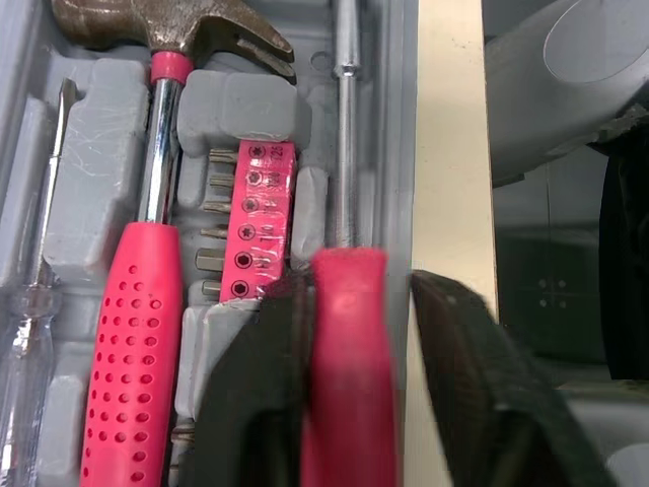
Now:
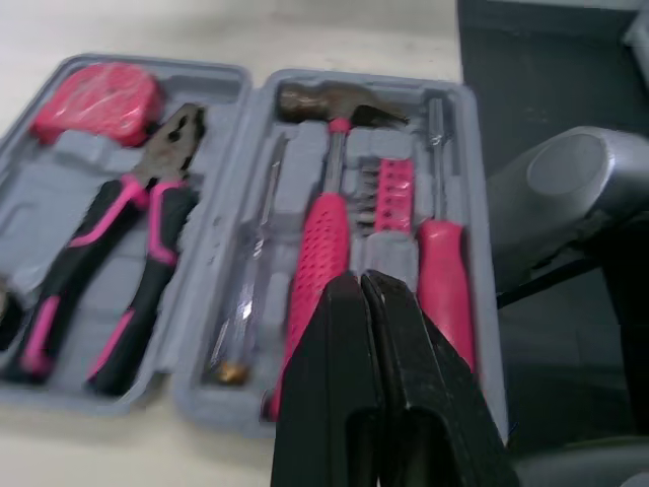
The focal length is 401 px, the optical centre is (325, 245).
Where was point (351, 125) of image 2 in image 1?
[192, 61]
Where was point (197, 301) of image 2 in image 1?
out of view
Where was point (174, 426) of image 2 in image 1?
out of view
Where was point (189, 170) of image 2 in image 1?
out of view
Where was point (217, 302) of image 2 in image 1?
out of view
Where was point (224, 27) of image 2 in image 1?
out of view
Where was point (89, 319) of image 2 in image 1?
out of view
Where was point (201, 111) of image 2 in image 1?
out of view
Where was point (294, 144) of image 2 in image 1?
[81, 114]
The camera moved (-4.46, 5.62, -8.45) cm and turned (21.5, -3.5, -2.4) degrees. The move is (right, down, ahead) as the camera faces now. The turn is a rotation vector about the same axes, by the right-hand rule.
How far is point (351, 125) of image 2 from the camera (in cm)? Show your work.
In image 1: (192, 61)
Lens distortion: small
With the camera's turn undone = (192, 61) rotated by (-21.5, 3.5, 2.4) degrees = (234, 220)
Disparity in x = 234 - 351 = -117 px
Pixels from centre = 234 - 325 = -91 px
Depth = (focal length · move right - pixels from centre · move ahead) / disparity = (401 · (-4.46) - (-91) · (-8.45)) / (-117) = (-1788.46 - 768.95) / (-117) = -2557.41 / (-117) = 21.9 cm
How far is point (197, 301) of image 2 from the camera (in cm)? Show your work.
In image 1: out of view, so can't triangulate
Depth ≈ 15.6 cm
